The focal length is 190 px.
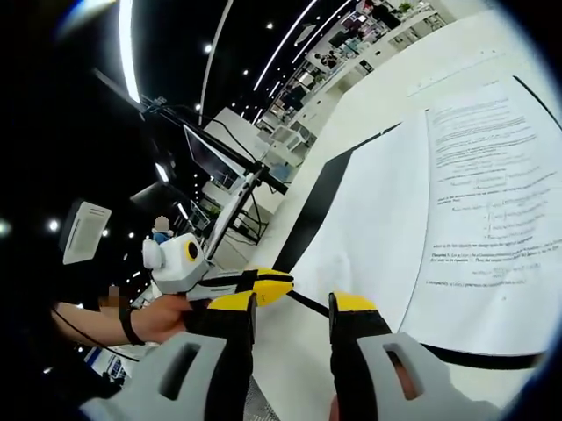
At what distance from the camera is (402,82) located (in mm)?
327

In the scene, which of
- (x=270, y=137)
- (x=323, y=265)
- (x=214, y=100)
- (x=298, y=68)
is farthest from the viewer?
(x=298, y=68)

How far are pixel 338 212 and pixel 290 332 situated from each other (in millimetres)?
187

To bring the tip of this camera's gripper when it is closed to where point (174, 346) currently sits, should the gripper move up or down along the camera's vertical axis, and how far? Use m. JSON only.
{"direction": "up", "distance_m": 0.017}

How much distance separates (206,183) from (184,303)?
5.858 metres

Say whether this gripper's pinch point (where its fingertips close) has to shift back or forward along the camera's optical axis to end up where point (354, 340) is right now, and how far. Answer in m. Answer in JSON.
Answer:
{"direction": "back", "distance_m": 0.066}

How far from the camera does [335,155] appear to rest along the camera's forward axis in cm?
42.9

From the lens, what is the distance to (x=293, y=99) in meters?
4.181

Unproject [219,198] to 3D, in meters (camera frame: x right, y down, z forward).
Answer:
(-2.108, -0.484, 5.397)

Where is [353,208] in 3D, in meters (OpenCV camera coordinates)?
(0.091, -0.009, 0.248)

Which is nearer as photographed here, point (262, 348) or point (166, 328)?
point (166, 328)

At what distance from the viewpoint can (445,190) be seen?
0.123 meters

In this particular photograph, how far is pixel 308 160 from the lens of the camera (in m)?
0.624

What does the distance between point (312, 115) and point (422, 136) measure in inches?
102.97

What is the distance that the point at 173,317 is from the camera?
0.595 feet

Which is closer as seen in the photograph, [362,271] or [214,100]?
[362,271]

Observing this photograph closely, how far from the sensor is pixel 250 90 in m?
4.633

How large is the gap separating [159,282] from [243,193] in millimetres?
332

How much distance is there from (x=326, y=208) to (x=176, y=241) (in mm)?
246

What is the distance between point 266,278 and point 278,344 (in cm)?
9.6

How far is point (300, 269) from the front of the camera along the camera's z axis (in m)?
0.271

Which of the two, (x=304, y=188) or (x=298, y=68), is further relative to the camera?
(x=298, y=68)

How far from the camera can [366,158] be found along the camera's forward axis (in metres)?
0.293

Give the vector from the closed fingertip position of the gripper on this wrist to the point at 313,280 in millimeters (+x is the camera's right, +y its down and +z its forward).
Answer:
(29, 24, 105)

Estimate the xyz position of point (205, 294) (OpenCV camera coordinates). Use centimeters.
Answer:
(-10.0, 9.6, 19.3)

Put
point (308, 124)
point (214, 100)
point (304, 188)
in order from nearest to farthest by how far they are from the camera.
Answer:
point (304, 188) < point (308, 124) < point (214, 100)

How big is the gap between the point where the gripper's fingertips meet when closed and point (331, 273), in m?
0.095
